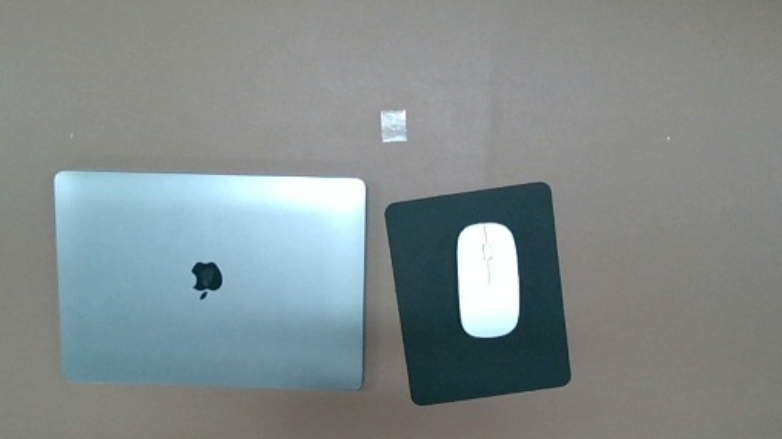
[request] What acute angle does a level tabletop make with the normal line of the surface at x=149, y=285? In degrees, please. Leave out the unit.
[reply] 89
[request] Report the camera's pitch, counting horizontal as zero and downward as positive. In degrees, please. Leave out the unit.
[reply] 88
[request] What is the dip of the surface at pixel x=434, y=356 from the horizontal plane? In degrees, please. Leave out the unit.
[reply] 0
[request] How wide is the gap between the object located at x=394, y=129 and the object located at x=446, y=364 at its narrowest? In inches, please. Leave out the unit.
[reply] 2
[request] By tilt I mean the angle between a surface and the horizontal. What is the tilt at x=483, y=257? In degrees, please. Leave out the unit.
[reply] 0
